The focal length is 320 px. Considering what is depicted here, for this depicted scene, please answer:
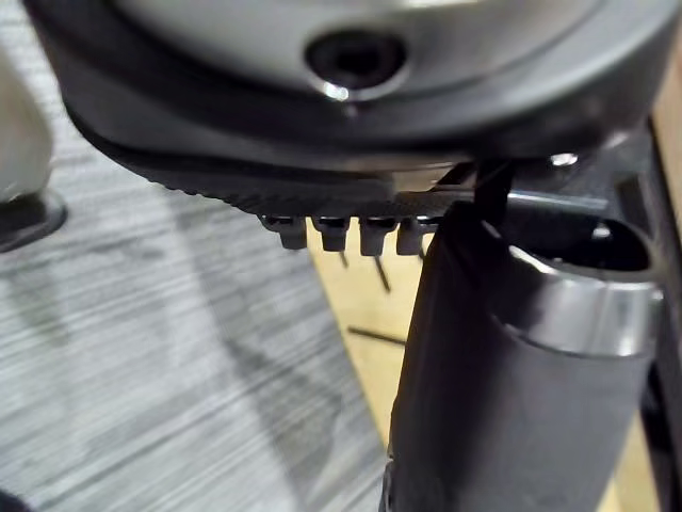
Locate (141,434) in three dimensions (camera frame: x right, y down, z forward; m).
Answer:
(-0.378, 0.286, 0.560)

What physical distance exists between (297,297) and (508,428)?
2.234 feet

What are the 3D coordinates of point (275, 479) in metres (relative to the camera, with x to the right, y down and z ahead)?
(-0.171, 0.442, 0.680)

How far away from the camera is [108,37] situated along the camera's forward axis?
0.040m

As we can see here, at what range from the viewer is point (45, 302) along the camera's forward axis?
1.646 ft

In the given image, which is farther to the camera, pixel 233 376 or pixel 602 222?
pixel 233 376

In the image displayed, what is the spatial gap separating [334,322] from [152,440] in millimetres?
406

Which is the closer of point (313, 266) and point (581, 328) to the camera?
point (581, 328)

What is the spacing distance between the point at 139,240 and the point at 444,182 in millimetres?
645

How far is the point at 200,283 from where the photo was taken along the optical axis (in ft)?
2.007

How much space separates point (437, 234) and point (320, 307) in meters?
0.689

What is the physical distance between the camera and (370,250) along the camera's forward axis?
0.133 metres

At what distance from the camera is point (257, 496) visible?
0.659m

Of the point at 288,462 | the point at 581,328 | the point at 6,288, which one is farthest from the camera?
the point at 288,462

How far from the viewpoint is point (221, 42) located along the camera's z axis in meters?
0.039

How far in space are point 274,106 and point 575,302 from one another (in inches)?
1.88

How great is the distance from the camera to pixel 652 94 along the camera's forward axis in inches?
1.68

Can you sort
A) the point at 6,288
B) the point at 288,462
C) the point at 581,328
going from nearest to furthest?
the point at 581,328, the point at 6,288, the point at 288,462

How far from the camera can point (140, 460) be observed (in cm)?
55.8

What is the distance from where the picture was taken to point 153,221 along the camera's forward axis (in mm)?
575

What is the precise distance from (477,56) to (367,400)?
84.2 cm

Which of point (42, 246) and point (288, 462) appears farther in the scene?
point (288, 462)

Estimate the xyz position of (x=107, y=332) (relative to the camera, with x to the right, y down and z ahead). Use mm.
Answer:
(-424, 102, 542)
